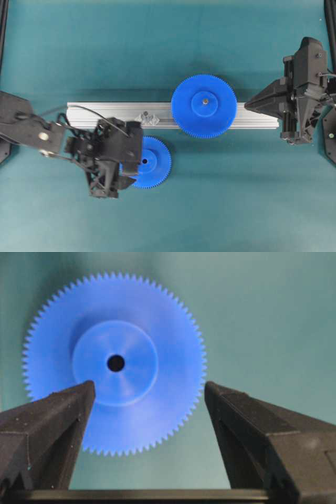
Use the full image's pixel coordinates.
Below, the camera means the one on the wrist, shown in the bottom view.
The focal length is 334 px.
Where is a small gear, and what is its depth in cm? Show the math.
Location: (113, 362)
Edge pixels: (53, 299), (182, 423)
Size in pixels = sqrt((182 - 53)^2 + (423 - 299)^2) = 179 px
True size: about 12.0 cm
Depth = focal length * true size / size in pixels = 334 * 12.0 / 179 = 22.4 cm
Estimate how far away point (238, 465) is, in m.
0.129
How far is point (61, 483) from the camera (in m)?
0.125
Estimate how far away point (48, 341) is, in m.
0.217
